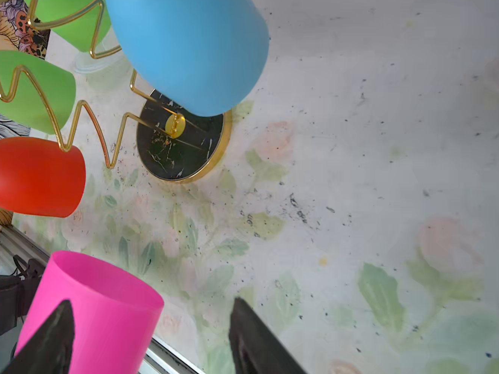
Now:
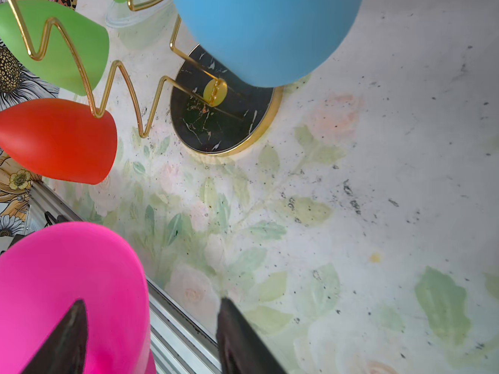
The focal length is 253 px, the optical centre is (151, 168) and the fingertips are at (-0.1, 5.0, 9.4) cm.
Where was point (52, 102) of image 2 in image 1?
[22, 140]
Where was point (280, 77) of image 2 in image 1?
[217, 106]
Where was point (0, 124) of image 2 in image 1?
out of view
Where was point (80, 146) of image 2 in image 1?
[51, 180]
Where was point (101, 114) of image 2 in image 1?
[68, 148]
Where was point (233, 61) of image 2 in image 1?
[179, 95]
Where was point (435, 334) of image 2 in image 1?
[380, 324]
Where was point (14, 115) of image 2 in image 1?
out of view
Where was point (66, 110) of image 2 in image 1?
[36, 146]
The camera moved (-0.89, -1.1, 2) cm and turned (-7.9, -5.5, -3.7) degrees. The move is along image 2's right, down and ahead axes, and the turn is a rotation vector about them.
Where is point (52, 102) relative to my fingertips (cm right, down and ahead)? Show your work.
Match in image 1: (22, 140)
Lens distortion: small
Without the rotation = (22, 140) rotated by (7.9, 5.5, 3.7) degrees = (51, 98)
Parallax in y = 98 - 102 = -4 px, too small to triangulate
Depth by eye ~ 24.4 cm
Right of the camera ~ -9.5 cm
Down from the camera ~ -6.0 cm
From the fingertips = (right, down, depth) - fingertips = (-9.5, -6.0, 24.4) - (-0.1, 5.0, 9.4) = (-9.4, -11.0, 15.0) cm
Between the fingers? no
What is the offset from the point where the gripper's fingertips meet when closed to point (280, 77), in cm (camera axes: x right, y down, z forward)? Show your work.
Match in image 1: (217, 106)
Lens distortion: small
Without the rotation = (217, 106) rotated by (7.9, 5.5, 3.7) degrees = (253, 70)
Parallax in x = 253 - 280 = -27 px
Pixels from centre = 253 - 151 = 102 px
Depth = (focal length * move right - pixels from centre * move ahead) / parallax = (253 * (-0.89) - 102 * 2) / (-27) = (-225.17 - 204) / (-27) = -429.17 / (-27) = 15.9 cm
Right of the camera ~ 8.1 cm
Down from the camera ~ -5.4 cm
From the fingertips = (right, down, depth) - fingertips = (8.1, -5.4, 15.9) - (-0.1, 5.0, 9.4) = (8.2, -10.4, 6.5) cm
Between the fingers? no
